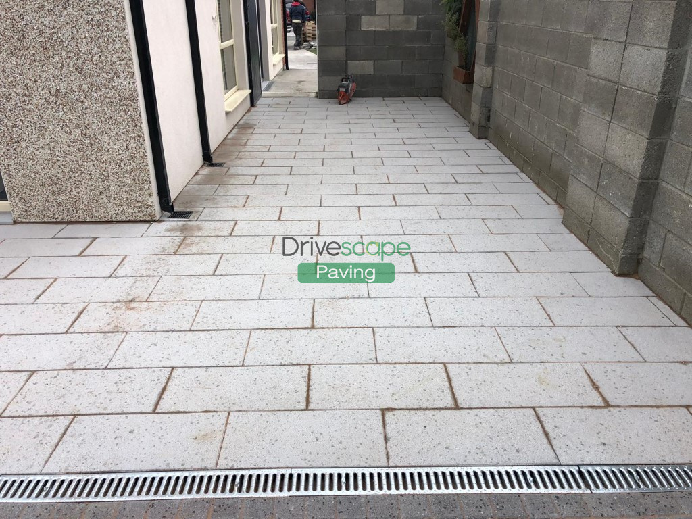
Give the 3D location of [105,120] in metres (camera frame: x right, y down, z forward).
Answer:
(-1.88, -1.09, 4.17)

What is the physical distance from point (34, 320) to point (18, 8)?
2294 millimetres

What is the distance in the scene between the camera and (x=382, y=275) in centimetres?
366

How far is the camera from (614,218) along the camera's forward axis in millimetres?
3623

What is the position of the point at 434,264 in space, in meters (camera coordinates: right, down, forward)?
(0.63, 0.04, 3.81)

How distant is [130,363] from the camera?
2799 millimetres

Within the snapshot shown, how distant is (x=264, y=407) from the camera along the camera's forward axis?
248 centimetres

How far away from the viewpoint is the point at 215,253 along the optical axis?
13.1 feet

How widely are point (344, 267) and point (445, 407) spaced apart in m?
1.52

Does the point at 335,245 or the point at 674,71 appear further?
the point at 335,245

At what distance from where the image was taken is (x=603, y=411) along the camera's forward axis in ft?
8.00

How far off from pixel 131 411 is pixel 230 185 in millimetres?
3377

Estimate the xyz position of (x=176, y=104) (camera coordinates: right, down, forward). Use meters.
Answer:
(-1.63, -1.48, 5.10)

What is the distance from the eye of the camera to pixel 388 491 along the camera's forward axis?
206 cm

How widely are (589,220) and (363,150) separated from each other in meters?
3.37

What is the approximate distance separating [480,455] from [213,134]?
556 cm

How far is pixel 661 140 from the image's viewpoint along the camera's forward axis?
322 cm

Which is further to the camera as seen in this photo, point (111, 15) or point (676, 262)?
point (111, 15)

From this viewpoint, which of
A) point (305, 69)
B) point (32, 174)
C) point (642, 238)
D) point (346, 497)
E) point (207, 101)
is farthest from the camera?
point (305, 69)

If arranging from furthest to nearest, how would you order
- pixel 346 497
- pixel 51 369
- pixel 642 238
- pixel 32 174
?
pixel 32 174 > pixel 642 238 > pixel 51 369 > pixel 346 497

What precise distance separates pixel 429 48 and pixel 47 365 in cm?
895

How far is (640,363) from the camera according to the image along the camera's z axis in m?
2.76

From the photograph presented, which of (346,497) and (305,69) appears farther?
(305,69)
